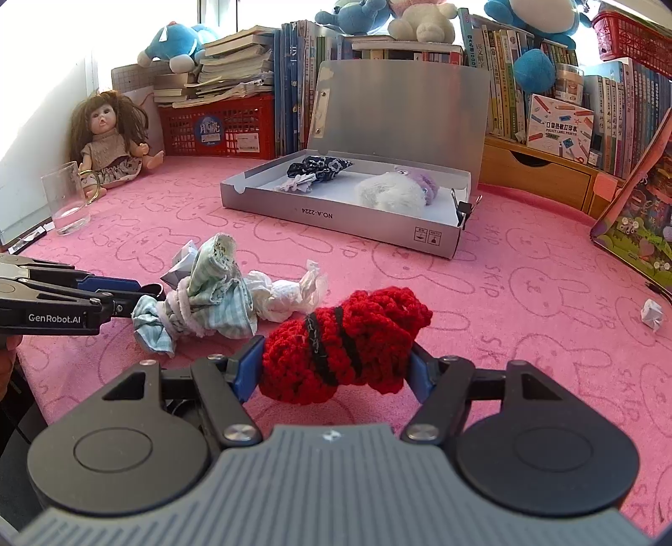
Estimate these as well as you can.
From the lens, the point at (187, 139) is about 69.5 centimetres away.
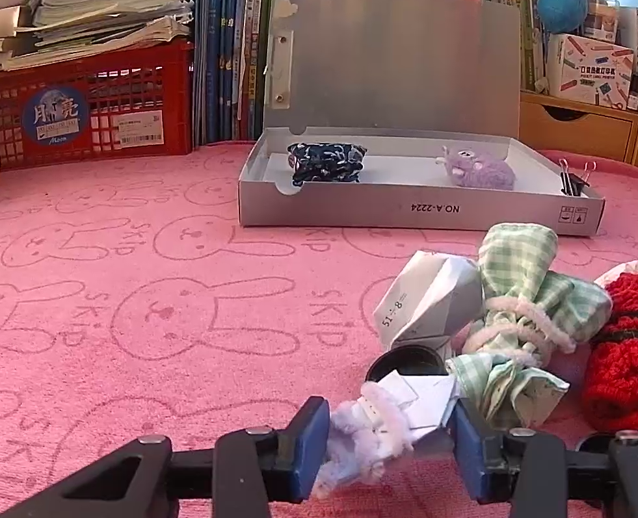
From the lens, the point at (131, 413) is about 19.0 centimetres away.
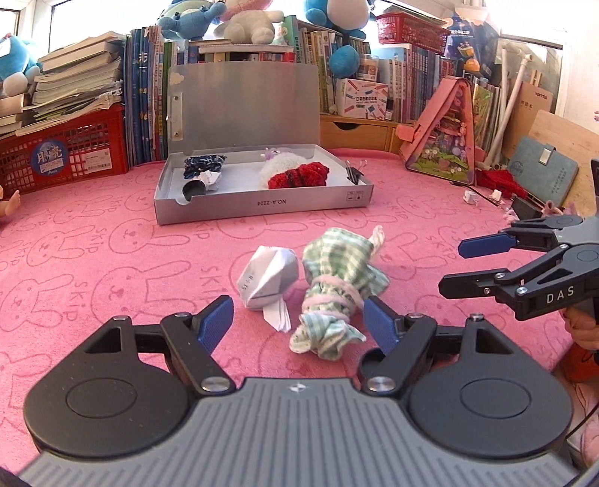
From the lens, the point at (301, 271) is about 26.8 centimetres away.
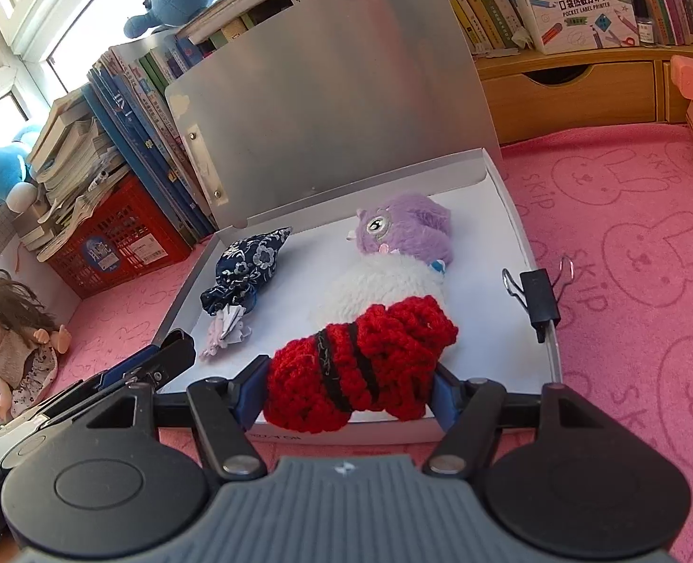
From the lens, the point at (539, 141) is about 28.2 centimetres away.
